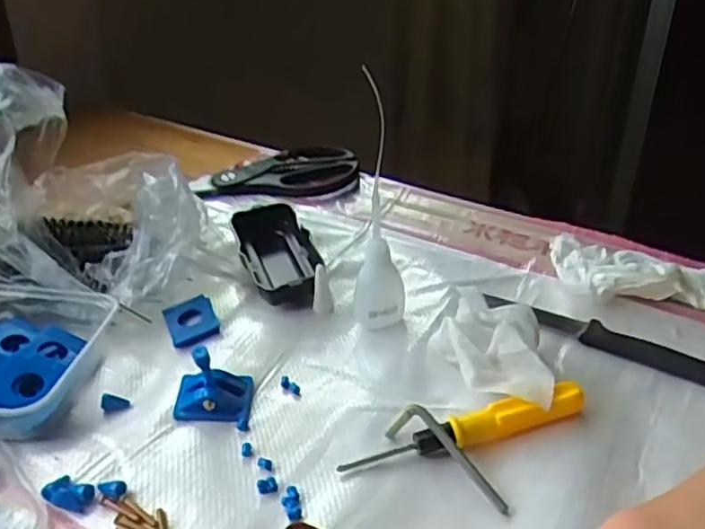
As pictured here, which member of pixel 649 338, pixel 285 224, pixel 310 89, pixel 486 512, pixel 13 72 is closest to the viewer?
pixel 486 512

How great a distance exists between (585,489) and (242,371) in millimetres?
221

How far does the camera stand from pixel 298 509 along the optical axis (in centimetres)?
34.9

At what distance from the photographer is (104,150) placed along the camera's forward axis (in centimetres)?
72.6

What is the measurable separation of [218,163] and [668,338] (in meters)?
0.468

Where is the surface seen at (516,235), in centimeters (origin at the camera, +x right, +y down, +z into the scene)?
(13.9, -2.4, 57.1)

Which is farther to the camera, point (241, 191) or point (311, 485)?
point (241, 191)

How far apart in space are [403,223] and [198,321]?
204mm

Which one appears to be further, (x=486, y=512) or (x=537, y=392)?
(x=537, y=392)

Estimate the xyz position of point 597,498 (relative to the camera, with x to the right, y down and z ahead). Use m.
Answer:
(0.131, 0.125, 0.351)

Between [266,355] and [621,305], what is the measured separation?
25.3cm

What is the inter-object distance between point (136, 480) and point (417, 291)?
0.779 feet

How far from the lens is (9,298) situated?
0.467 m

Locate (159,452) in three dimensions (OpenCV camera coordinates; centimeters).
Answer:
(-11.1, 10.8, 38.7)

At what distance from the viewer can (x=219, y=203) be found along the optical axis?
2.056ft

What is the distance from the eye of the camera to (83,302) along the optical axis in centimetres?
46.5

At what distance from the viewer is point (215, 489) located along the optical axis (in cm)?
36.3

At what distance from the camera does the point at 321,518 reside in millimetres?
346

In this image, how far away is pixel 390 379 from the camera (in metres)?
0.437

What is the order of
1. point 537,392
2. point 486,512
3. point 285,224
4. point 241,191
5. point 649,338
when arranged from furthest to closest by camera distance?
point 241,191 > point 285,224 > point 649,338 > point 537,392 > point 486,512

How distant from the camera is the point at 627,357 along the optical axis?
43.4 centimetres

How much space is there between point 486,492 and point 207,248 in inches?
11.43

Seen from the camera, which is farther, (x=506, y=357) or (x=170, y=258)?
(x=170, y=258)
